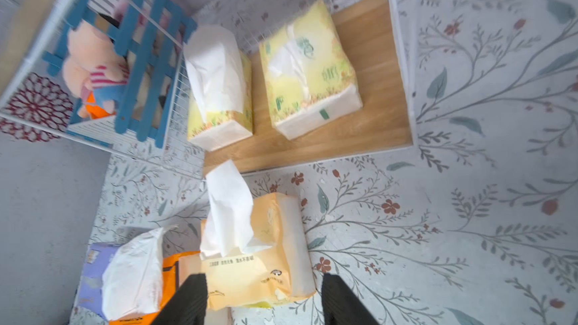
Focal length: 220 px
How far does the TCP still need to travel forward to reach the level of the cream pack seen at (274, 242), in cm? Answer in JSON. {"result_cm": 9.7}
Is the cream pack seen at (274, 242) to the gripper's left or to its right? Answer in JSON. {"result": "right"}
